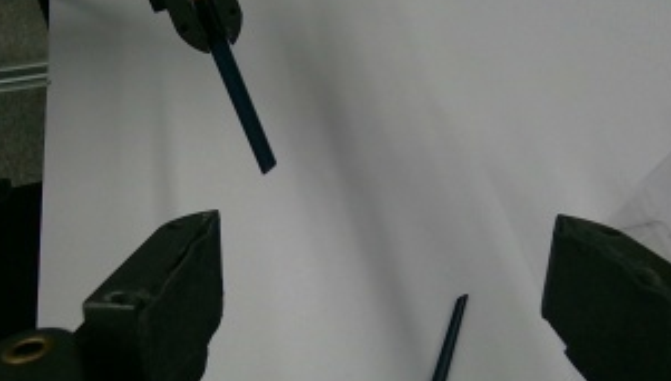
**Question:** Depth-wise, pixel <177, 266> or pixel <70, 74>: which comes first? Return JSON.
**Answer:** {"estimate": "pixel <177, 266>"}

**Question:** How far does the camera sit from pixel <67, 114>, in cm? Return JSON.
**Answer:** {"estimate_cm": 32.9}

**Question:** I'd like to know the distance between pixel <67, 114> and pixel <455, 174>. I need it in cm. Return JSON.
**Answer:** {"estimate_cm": 26.2}

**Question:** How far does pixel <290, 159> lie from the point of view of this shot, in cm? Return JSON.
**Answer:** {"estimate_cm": 31.1}

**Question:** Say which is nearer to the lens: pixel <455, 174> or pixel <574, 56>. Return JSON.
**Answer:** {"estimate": "pixel <455, 174>"}

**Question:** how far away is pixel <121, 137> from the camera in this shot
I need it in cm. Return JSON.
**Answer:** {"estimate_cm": 32.0}

